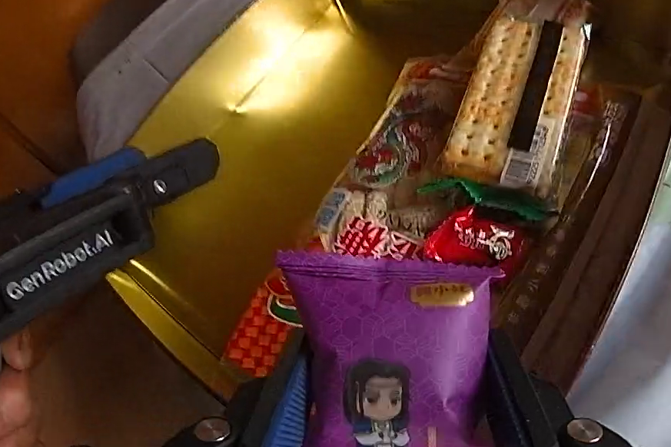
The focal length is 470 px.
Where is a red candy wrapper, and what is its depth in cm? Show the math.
Pixel: (469, 240)
Edges: (436, 229), (527, 249)
Size in the image = √((527 − 436)² + (249 − 229)²) = 93 px
Real size ≈ 3.7 cm
Depth = focal length × real size / size in the image = 470 × 3.7 / 93 = 18.7 cm
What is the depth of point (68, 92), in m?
0.74
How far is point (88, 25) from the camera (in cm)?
62.9
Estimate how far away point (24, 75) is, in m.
0.65
